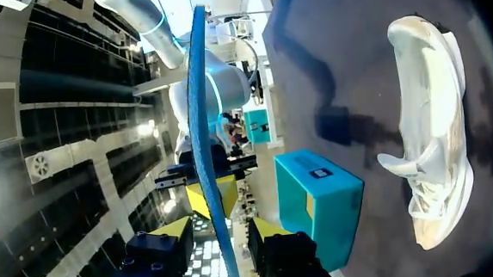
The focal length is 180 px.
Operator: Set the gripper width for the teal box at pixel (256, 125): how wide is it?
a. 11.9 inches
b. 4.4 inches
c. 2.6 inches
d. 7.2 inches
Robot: d.
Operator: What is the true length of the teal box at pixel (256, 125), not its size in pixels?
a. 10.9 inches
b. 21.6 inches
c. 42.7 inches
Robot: a.
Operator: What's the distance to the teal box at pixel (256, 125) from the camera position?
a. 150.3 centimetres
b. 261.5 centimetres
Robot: a.
